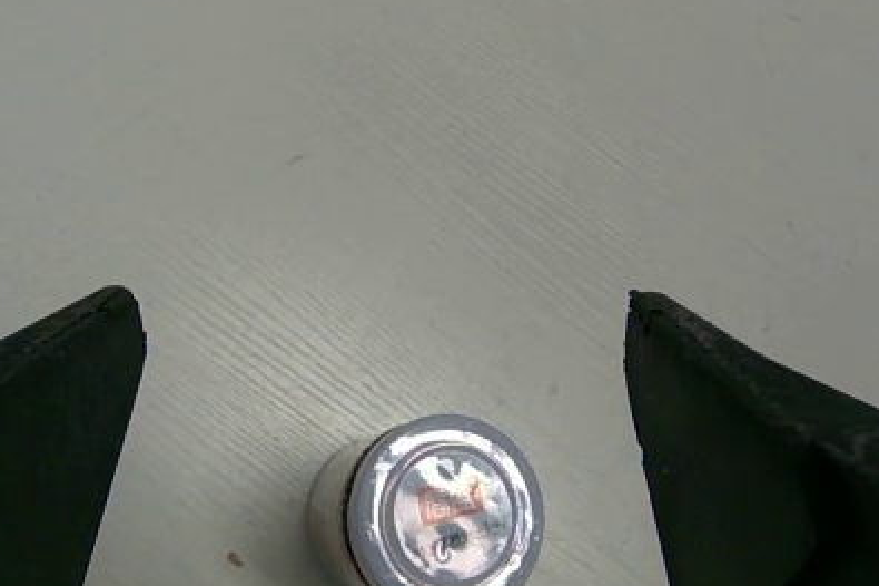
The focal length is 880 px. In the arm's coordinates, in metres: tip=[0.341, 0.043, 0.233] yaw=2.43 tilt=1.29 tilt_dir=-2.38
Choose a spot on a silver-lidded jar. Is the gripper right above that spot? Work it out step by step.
Silver-lidded jar: pixel (423, 513)
Spot straight below the gripper: (232, 457)
Offset right in the picture ≈ 0.048 m
Offset up in the picture ≈ -0.025 m
Picture right, in the arm's axes = (cos(yaw), sin(yaw)) = (cos(2.43), sin(2.43)) = (-0.757, 0.653)
Picture up, in the arm's axes = (-sin(yaw), cos(yaw)) = (-0.653, -0.757)
Move = offset right * picture right + offset up * picture up = 0.048 * (-0.757, 0.653) + (-0.025) * (-0.653, -0.757) = (-0.020, 0.050) m
Target = tip + move = (0.341, 0.043) + (-0.020, 0.050) = (0.321, 0.093) m
Distance to move = sqrt((-0.020)^2 + 0.050^2) = 0.054 m
Lined up (within 0.02 m)? 0.054 >= 0.02, so no
